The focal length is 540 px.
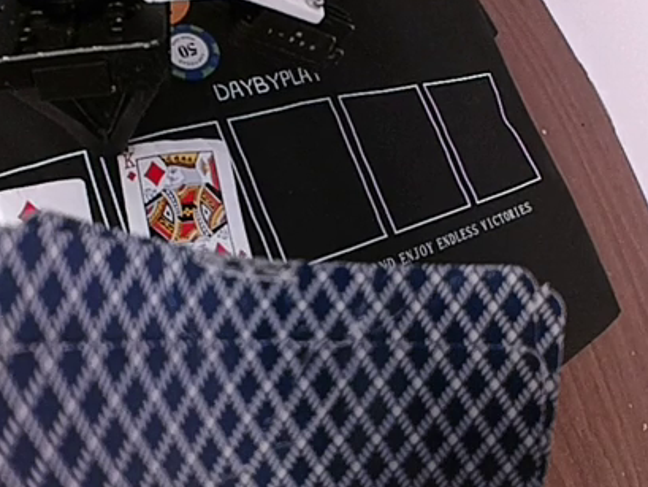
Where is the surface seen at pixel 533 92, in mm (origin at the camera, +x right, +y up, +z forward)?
(189, 137, 450)

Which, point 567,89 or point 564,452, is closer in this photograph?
point 564,452

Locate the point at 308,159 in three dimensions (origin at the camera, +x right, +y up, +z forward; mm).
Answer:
(-9, 50, 316)

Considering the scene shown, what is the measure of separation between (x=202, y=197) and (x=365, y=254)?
3.96 inches

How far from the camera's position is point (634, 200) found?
0.487 metres

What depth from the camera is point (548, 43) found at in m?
0.493

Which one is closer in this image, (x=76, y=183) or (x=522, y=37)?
(x=76, y=183)

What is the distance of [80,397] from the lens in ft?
0.126

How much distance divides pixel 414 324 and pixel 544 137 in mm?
437

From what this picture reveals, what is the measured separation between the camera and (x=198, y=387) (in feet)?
0.146

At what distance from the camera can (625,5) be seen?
1.509ft

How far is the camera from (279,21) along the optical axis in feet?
0.650

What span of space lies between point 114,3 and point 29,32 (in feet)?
0.104

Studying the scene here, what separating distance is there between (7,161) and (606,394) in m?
0.449

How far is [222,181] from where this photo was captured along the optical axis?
28.4 cm

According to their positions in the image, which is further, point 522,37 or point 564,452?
point 522,37

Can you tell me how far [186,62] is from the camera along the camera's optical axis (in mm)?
296
